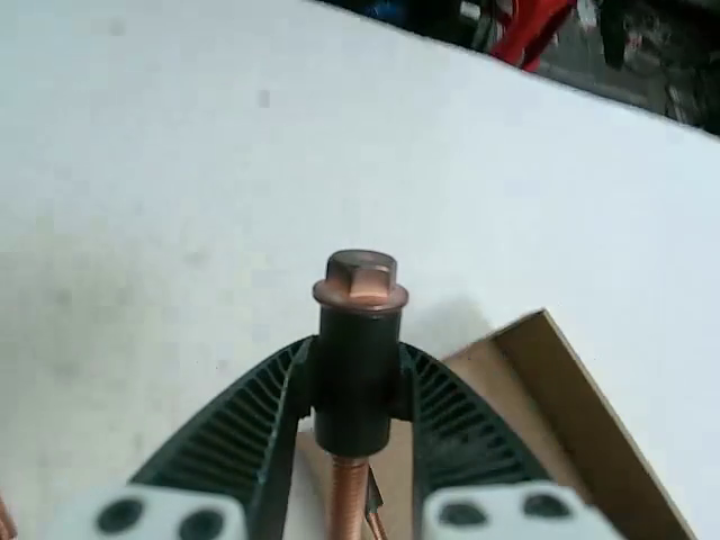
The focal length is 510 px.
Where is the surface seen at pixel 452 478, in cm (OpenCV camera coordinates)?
(1.4, 3.4, 8.4)

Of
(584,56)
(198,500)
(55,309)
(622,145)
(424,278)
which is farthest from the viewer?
(584,56)

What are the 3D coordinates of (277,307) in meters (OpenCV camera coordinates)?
(-0.062, 0.025, 0.338)

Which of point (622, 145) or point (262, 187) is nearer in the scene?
point (262, 187)

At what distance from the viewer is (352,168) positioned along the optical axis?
41.3 cm

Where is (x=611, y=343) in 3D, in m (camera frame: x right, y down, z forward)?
(0.204, 0.062, 0.431)

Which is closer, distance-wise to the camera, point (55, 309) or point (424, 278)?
point (55, 309)

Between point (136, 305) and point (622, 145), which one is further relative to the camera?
point (622, 145)

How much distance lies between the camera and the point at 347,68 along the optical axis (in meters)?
0.46

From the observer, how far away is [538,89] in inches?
22.03

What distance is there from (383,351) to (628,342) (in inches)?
15.21

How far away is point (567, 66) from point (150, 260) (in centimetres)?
174.4

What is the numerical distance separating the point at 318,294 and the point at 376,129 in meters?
0.34

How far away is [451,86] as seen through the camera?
1.672 ft

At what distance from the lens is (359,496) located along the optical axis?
0.457 ft

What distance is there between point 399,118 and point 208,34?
0.572ft

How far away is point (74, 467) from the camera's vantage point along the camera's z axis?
0.27 meters

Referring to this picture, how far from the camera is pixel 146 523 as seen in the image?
72mm

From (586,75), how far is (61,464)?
1873mm

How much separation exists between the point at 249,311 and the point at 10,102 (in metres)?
0.22

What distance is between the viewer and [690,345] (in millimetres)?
458

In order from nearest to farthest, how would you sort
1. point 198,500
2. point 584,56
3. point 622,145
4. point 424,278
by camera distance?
point 198,500
point 424,278
point 622,145
point 584,56

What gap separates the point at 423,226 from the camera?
1.368ft
